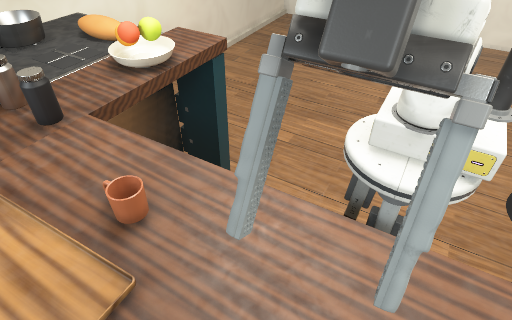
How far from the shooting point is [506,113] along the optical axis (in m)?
0.78

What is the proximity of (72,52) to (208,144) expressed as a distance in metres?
0.82

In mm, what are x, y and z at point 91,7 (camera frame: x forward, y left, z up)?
(2368, 1152, 1068)

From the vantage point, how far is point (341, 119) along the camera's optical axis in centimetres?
276.2

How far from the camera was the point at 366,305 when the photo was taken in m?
0.60

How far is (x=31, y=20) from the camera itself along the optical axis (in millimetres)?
1454

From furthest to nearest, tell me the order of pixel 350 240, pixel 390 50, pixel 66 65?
pixel 66 65 → pixel 350 240 → pixel 390 50

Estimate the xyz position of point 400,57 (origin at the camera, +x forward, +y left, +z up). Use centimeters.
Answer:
(13.9, -5.9, 4.2)

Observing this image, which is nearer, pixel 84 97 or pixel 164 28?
pixel 84 97

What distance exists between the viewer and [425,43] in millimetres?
143

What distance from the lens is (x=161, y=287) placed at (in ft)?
2.03

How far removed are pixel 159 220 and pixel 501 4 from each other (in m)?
4.53

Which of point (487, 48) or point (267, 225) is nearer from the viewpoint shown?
point (267, 225)

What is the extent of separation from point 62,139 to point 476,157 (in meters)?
1.05

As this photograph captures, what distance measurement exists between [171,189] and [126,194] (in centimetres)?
10.3

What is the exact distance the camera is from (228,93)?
3.08 meters

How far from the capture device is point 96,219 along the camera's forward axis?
0.74 m

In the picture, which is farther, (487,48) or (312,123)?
(487,48)

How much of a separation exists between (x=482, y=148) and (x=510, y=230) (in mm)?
1580

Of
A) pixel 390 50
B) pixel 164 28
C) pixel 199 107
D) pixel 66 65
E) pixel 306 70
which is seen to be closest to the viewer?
pixel 390 50

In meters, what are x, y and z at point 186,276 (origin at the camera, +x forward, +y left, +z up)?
(0.637, 0.131, -0.220)

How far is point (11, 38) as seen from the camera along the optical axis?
1.44 metres

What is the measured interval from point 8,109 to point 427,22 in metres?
1.29
